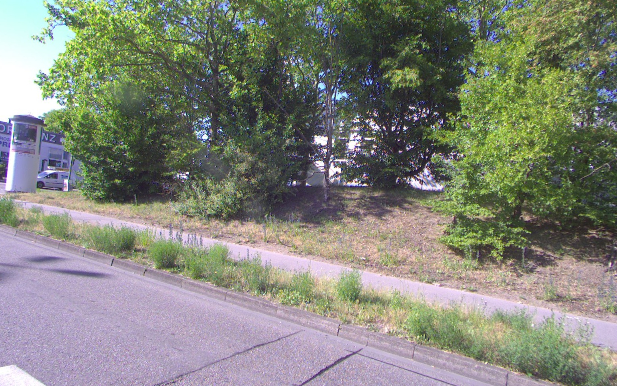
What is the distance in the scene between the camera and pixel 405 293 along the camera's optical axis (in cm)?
643

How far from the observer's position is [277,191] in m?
14.3

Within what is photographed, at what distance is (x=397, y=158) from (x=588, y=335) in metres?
10.5

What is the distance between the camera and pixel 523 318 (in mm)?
5667

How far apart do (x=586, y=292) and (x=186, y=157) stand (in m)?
12.4

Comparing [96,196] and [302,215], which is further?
[96,196]

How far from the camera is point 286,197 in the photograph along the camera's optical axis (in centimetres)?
1469

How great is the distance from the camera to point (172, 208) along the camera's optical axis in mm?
15361

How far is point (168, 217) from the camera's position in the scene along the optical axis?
572 inches

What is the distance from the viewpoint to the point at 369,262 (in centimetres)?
996

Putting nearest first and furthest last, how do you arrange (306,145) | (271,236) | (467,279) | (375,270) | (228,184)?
(467,279)
(375,270)
(271,236)
(228,184)
(306,145)

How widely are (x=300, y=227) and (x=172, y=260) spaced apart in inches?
229

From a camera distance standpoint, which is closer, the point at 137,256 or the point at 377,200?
the point at 137,256

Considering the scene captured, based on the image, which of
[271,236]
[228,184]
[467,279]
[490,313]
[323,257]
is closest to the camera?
[490,313]

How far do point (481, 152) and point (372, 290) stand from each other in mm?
4886

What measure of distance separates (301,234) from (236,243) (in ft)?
6.50

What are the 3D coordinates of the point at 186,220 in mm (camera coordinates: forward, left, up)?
(14280, 4480, -963)

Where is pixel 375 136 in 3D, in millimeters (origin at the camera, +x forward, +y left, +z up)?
(15523, -2599, 2125)

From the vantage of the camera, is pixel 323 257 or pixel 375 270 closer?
pixel 375 270

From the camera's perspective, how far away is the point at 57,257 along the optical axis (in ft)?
25.9

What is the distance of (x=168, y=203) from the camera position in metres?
16.3

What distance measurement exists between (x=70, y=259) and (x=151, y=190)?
30.2 feet

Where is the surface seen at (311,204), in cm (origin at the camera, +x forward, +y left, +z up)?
(1425, -11, -42)
